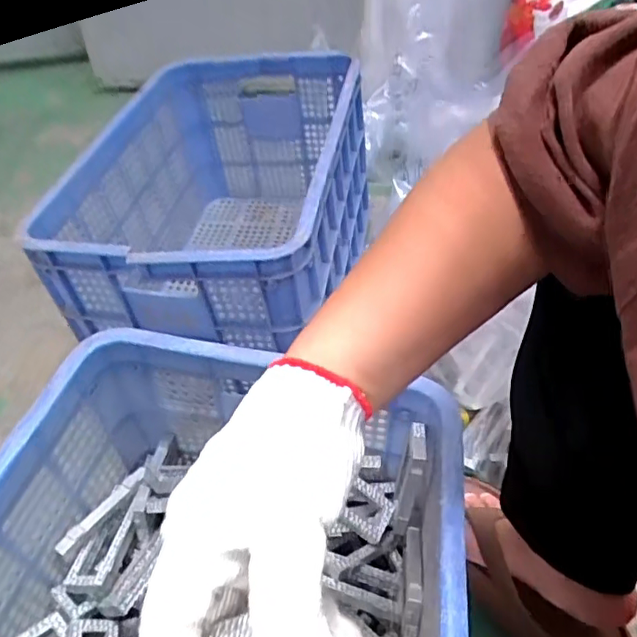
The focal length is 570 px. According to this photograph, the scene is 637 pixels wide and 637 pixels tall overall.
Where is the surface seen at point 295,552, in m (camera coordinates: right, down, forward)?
(-0.009, 0.093, 0.226)

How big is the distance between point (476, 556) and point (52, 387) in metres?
0.46

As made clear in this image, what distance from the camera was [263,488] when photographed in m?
0.24

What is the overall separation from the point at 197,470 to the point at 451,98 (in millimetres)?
916

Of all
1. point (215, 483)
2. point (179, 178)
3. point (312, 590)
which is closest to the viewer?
point (312, 590)

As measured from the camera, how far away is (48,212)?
0.67 m

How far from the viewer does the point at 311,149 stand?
0.99 metres

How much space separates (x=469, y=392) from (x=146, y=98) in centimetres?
62.6

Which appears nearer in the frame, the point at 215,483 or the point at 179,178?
the point at 215,483

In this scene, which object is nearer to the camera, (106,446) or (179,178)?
(106,446)

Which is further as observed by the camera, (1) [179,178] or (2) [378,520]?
(1) [179,178]

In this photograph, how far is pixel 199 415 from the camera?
23.48 inches

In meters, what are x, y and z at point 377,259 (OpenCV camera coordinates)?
(0.030, -0.030, 0.292)

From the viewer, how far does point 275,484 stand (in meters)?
0.24

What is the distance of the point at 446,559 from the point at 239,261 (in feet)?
1.09

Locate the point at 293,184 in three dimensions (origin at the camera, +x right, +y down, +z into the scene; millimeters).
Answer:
(-47, -247, 1050)

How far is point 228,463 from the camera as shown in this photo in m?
0.25

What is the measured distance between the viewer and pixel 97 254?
601mm

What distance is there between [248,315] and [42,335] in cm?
46.9

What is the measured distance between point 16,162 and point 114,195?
24.05 inches

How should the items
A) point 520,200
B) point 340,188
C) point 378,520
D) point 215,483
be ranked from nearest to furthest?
1. point 215,483
2. point 520,200
3. point 378,520
4. point 340,188

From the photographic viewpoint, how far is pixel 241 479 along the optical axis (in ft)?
0.80

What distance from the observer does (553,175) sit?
0.849ft
